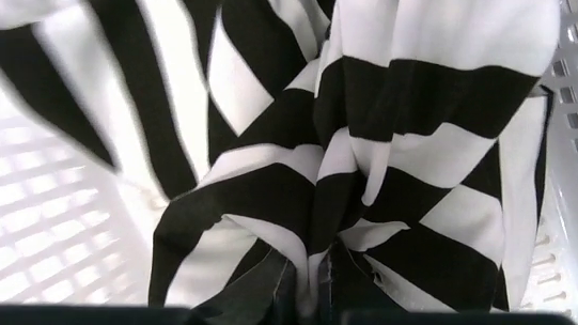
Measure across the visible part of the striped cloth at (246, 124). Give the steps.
Real size ≈ 21.3 cm
Edges: (52, 124), (546, 124)
Size in the image = 546 - 52 = 494 px
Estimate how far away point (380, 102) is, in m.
0.130
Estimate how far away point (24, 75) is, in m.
0.177
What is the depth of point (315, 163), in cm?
14.6
